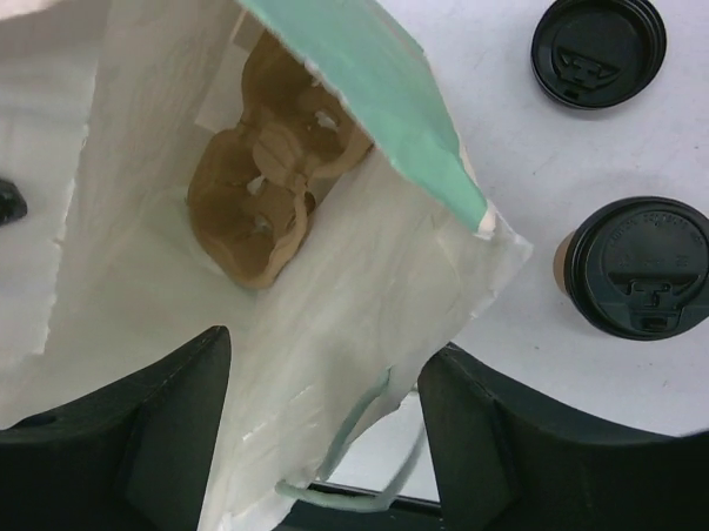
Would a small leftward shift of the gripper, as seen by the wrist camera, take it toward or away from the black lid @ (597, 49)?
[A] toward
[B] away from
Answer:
B
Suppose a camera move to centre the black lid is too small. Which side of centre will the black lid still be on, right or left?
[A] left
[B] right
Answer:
B
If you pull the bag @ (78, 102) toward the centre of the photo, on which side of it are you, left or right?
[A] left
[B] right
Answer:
B
